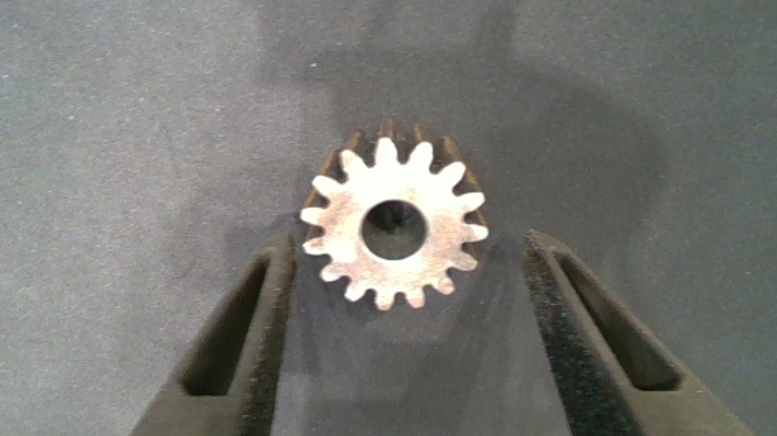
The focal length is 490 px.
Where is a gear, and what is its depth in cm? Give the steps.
Position in the image: (394, 182)
Opposite edges: (390, 138), (397, 291)
Size in the image = √((397 − 390)² + (291 − 138)²) = 153 px
Physical size ≈ 3.6 cm
Distance = focal length × physical size / size in the image = 490 × 3.6 / 153 = 11.5 cm
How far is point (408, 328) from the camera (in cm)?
15.4
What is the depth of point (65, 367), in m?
0.17
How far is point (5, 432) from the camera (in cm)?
18.5
